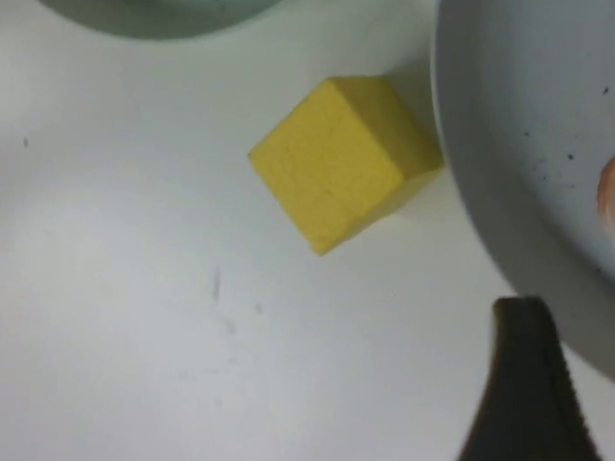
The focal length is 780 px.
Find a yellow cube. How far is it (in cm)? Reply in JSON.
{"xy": [348, 159], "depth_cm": 20.3}
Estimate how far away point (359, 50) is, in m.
0.238
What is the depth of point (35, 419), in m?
0.313
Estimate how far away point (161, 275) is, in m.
0.279
